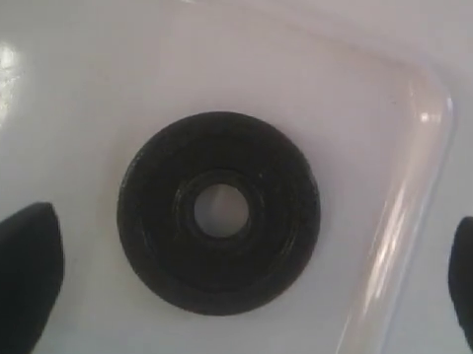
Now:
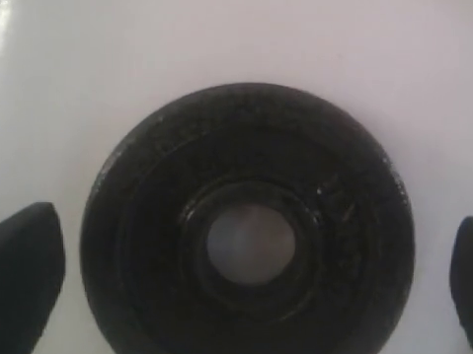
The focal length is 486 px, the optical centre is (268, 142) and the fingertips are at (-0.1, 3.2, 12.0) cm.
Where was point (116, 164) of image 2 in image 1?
[139, 160]
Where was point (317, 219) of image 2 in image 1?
[260, 192]
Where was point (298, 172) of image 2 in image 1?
[251, 166]
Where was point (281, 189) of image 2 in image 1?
[238, 174]
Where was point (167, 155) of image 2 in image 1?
[170, 154]
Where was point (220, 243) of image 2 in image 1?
[202, 208]
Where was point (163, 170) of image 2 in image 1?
[171, 164]
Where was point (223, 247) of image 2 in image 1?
[204, 211]
